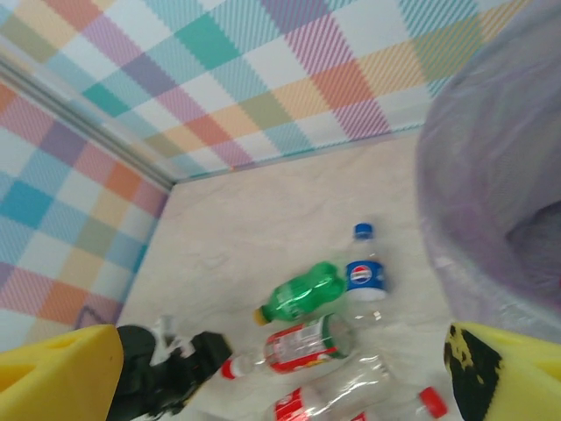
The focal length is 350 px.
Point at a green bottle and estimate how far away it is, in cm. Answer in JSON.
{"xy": [294, 298], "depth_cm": 52.9}
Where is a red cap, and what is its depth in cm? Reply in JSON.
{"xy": [429, 396], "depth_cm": 38.1}
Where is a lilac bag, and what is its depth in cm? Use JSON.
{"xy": [489, 148], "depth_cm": 25.0}
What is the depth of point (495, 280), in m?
0.187
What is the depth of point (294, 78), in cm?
61.9
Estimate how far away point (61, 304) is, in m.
0.810
